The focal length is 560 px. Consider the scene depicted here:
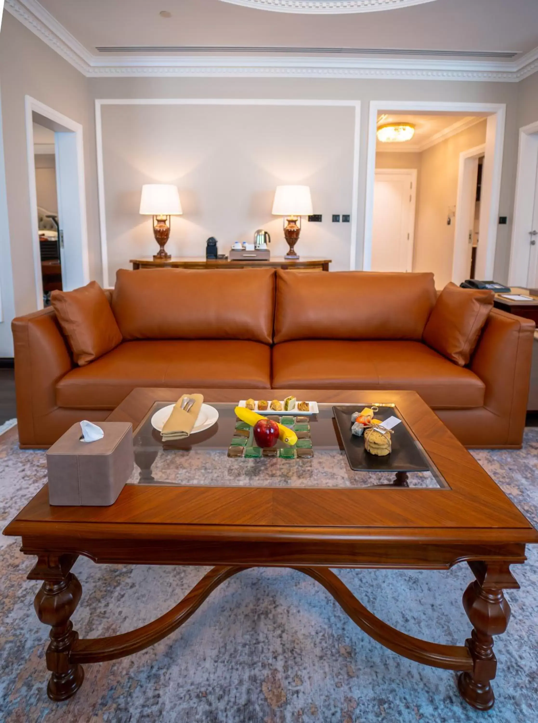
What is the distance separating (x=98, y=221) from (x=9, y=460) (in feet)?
12.5

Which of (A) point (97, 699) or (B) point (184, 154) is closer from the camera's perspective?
(A) point (97, 699)

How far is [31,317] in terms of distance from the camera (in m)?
2.53

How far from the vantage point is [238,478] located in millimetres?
1429

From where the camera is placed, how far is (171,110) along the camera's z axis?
5566mm

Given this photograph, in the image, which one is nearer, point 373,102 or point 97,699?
point 97,699

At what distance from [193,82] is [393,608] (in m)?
5.38

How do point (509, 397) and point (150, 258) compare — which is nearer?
point (509, 397)

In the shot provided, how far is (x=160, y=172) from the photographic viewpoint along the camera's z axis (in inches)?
224

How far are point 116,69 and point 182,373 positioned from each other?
4.25 m

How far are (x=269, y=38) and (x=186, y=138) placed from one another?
49.3 inches

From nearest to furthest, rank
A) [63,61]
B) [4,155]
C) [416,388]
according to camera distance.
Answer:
[416,388] < [4,155] < [63,61]

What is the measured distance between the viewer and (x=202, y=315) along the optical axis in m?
3.10

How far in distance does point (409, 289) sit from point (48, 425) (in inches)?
80.0

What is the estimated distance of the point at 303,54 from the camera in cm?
530

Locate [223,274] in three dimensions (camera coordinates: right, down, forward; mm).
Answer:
(-265, -510, 3240)

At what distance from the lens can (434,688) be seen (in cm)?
129

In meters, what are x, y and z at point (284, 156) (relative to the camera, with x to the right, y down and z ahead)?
(0.15, -2.10, 5.68)

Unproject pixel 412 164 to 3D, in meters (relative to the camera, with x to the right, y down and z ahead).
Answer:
(2.41, -3.30, 9.30)

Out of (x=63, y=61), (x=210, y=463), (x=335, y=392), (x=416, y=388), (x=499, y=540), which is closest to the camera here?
(x=499, y=540)

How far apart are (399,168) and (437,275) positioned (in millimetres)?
2232

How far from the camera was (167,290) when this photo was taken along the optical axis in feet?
10.3

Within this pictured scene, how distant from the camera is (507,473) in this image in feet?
7.95
